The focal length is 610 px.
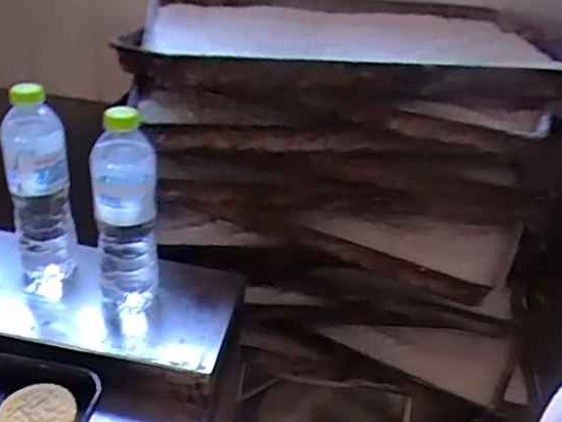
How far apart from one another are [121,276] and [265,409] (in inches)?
21.96

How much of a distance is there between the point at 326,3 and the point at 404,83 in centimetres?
32.5

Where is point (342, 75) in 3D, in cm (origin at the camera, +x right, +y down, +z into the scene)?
(7.2, -16.1, 72.7)

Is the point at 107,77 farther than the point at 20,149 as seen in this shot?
Yes

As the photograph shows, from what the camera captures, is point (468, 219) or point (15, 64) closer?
point (468, 219)

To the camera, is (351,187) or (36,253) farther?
(351,187)

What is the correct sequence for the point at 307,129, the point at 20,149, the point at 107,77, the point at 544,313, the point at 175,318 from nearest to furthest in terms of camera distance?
the point at 20,149 < the point at 175,318 < the point at 307,129 < the point at 544,313 < the point at 107,77

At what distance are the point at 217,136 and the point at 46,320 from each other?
29.2 centimetres

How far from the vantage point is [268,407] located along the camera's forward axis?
109.9 cm

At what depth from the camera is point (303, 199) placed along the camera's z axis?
0.852m

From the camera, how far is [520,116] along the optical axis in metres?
0.830

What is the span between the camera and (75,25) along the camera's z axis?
1.162 metres

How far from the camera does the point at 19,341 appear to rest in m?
0.626

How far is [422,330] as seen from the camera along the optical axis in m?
0.946

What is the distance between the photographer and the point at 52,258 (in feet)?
2.359

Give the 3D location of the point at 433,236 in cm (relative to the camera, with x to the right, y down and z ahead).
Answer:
(21.6, 3.6, 87.9)

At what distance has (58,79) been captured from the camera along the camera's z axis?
1.286 metres

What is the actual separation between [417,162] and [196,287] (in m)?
0.325

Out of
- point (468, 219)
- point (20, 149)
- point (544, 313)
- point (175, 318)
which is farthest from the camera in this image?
point (544, 313)

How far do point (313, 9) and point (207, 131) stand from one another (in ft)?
1.267

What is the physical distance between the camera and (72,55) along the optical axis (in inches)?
48.33

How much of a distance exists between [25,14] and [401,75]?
83.8 cm

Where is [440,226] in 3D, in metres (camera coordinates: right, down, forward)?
(0.230, 0.023, 0.894)
